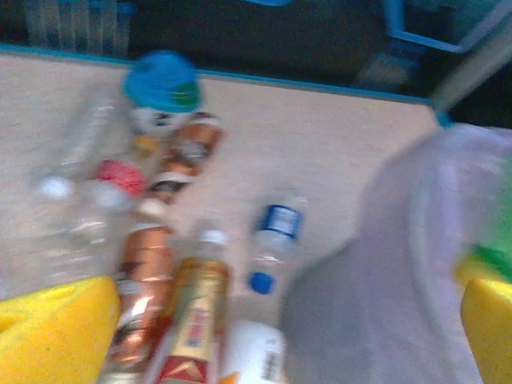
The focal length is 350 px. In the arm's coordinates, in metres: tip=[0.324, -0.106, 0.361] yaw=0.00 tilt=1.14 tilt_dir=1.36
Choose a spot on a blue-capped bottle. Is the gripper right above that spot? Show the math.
Blue-capped bottle: at (161, 81)
Where the gripper would land: (144, 382)
Gap right in the image ≈ -0.067 m, ignoring height (the point only appears right of the landing spot because of the viewpoint)
Gap up in the image ≈ 0.321 m
Image right, in the arm's axes = (cos(yaw), sin(yaw)) = (cos(0.00), sin(0.00)) = (1.000, 0.000)
Image up, in the arm's axes = (-sin(yaw), cos(yaw)) = (0.000, 1.000)
Move = gap right × image right + gap up × image up = -0.067 × (1.000, 0.000) + 0.321 × (0.000, 1.000) = (-0.067, 0.321) m
Goal = tip + move = (0.324, -0.106) + (-0.067, 0.321) = (0.257, 0.215) m
Length of the move = √((-0.067)² + 0.321²) = 0.328 m
Lined up (within 0.02 m)? 0.328 ≥ 0.02, so no
